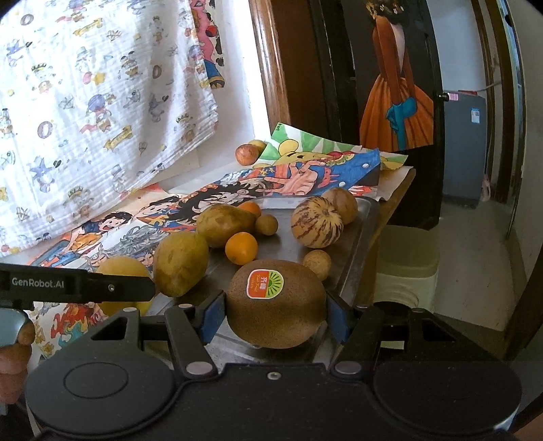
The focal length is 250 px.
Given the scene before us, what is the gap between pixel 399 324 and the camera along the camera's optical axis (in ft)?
0.26

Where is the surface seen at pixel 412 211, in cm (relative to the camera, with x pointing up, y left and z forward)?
(11.8, -73.9, 121.5)

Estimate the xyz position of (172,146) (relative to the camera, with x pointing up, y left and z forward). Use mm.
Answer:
(205, 238, 535)

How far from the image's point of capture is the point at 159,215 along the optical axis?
43.4cm

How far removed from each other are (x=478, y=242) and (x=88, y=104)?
5.907 ft

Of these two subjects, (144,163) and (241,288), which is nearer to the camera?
(241,288)

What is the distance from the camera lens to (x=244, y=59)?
0.63 metres

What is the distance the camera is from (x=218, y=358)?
15.8cm

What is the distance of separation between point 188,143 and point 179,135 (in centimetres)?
3.6

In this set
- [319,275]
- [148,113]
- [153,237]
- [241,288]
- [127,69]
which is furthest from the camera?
[148,113]

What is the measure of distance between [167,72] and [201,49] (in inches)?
4.68

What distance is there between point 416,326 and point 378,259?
0.61m

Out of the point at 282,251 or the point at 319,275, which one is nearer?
the point at 319,275

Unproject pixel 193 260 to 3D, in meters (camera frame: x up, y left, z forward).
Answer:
(-0.024, 0.072, 0.218)

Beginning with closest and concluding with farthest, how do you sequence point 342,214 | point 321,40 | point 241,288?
point 241,288
point 342,214
point 321,40

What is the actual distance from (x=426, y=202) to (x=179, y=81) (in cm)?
134.8

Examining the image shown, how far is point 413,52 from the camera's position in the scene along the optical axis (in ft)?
2.72

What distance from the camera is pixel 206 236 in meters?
0.27

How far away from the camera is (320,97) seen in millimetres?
741

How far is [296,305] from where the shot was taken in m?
0.12

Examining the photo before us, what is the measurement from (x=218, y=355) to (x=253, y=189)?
363 millimetres

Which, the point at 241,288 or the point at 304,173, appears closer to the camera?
the point at 241,288

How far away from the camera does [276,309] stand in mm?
116
